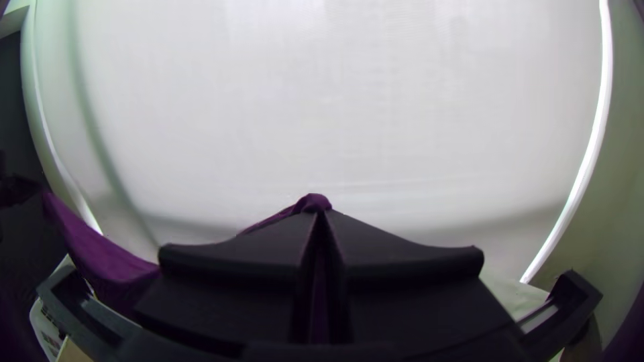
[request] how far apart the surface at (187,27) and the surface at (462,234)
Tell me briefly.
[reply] Estimated: 671 mm.
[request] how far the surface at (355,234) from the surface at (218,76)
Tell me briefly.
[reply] It comes to 340 mm.
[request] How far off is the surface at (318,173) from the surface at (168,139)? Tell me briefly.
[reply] They're about 307 mm apart.
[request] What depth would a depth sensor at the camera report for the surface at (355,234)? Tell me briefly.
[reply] Maybe 62 mm.
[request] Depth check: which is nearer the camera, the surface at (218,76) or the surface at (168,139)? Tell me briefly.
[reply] The surface at (218,76) sits closer.
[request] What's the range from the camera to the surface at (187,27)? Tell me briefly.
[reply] Roughly 280 mm from the viewpoint.
